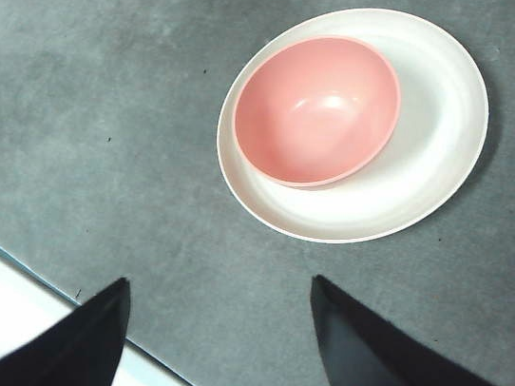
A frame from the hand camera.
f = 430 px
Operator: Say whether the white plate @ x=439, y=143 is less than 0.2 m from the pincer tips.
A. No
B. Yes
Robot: A
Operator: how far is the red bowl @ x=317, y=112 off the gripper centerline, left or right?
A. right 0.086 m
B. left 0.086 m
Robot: A
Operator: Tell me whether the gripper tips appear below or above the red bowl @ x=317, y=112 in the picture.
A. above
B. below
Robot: B
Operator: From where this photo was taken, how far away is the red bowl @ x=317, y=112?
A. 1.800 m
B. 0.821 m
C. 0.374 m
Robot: C
